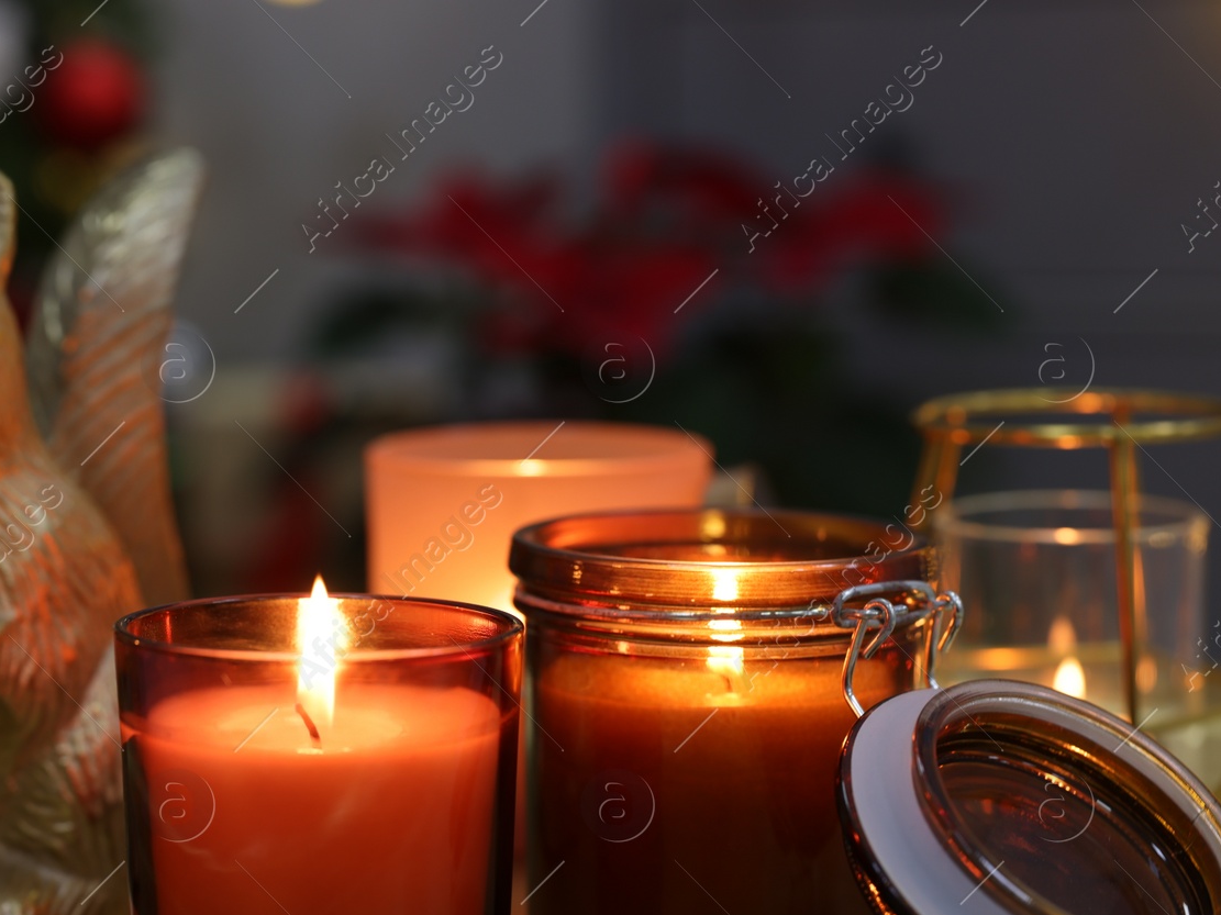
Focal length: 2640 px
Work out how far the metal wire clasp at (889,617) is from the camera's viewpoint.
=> Roughly 21.5 in
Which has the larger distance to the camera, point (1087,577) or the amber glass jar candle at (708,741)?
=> Point (1087,577)
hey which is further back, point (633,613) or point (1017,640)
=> Point (1017,640)
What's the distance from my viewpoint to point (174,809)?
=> Roughly 19.9 in
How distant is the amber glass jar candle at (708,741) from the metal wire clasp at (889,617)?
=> Roughly 1.8 in
